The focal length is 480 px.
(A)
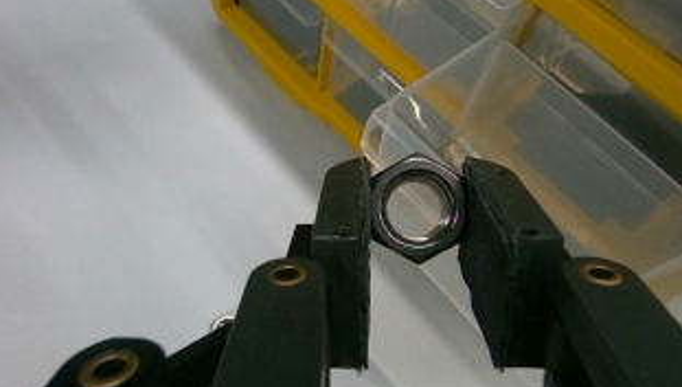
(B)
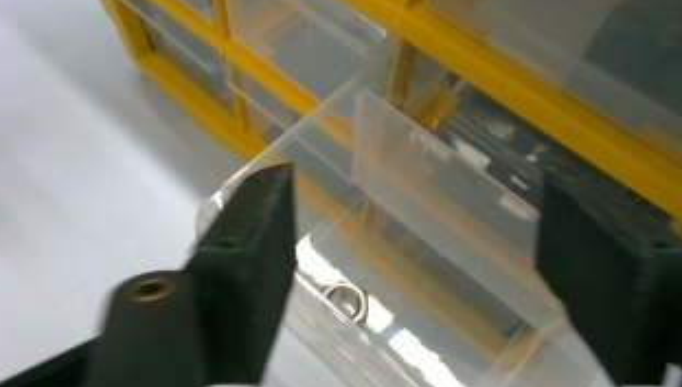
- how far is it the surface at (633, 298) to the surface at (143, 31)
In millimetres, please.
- 411 mm or so.
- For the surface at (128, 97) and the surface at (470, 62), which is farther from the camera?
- The surface at (128, 97), I'd say.
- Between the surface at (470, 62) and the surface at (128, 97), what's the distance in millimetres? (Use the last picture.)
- 342 mm or so.
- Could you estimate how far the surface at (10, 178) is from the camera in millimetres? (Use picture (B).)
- The camera is 374 mm from the surface at (10, 178).
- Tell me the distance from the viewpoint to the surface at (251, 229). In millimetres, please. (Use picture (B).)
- Approximately 81 mm.
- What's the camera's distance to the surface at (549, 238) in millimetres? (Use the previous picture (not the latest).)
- Somewhere near 73 mm.
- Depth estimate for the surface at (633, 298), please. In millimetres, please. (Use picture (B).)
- The camera is 69 mm from the surface at (633, 298).
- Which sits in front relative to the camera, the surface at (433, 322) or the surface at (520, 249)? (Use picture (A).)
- The surface at (520, 249) is closer.
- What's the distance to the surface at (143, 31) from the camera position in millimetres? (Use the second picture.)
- About 394 mm.
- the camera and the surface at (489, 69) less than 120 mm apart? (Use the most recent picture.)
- No.
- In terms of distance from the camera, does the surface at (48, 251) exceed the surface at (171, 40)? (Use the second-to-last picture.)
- No.
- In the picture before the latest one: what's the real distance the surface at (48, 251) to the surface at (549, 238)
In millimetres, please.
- About 338 mm, straight-line.
